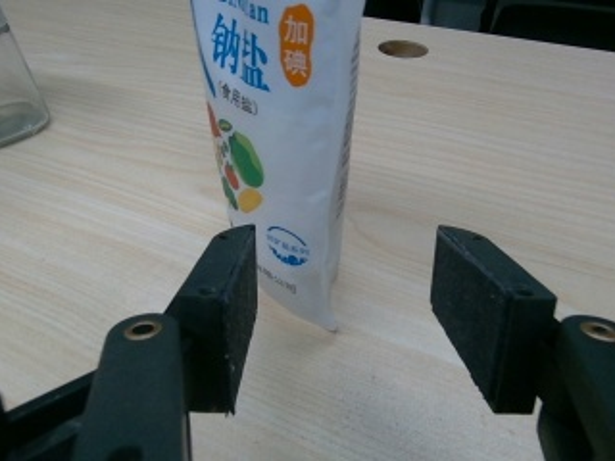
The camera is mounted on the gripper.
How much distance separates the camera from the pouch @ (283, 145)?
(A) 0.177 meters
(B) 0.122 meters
B
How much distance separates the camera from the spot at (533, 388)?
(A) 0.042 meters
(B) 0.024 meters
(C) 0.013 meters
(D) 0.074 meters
D
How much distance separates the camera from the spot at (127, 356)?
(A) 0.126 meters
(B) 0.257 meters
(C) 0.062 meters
C
